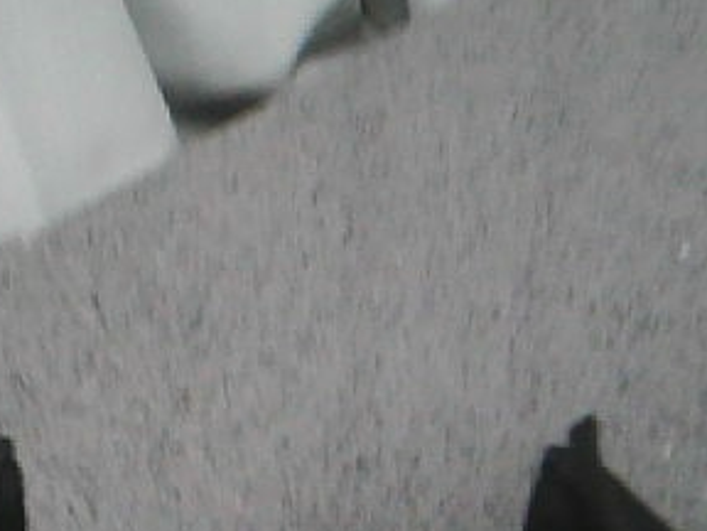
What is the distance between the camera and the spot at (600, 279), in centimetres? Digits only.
35.0

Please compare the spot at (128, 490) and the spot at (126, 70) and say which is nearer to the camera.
spot at (128, 490)

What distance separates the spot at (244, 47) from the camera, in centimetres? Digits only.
43.9

